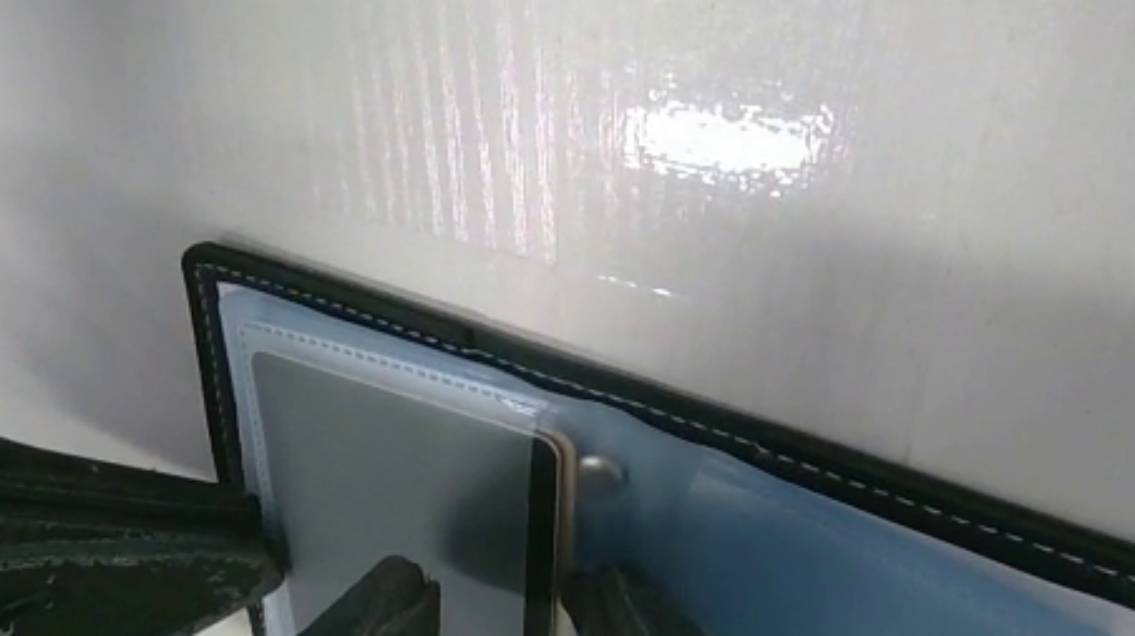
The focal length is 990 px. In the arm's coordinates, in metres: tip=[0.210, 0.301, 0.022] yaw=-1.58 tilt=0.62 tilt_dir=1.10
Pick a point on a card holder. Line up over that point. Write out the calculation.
Card holder: pixel (932, 612)
Going straight down, the gripper lands at: (529, 558)
Error right in the image ~ 0.057 m
Error up in the image ~ 0.017 m, after correcting for the viewing angle (in raw pixels, the point is below the landing spot)
Image right, in the arm's axes = (cos(yaw), sin(yaw)) = (cos(-1.58), sin(-1.58)) = (-0.009, -1.000)
Image up, in the arm's axes = (-sin(yaw), cos(yaw)) = (1.000, -0.009)
Move = error right * image right + error up * image up = 0.057 * (-0.009, -1.000) + 0.017 * (1.000, -0.009) = (0.016, -0.057) m
New position = tip + move = (0.210, 0.301) + (0.016, -0.057) = (0.226, 0.244) m
Distance to move = sqrt(0.016**2 + (-0.057)**2) = 0.059 m
Lined up before the move (within 0.02 m)? 0.059 >= 0.02, so no
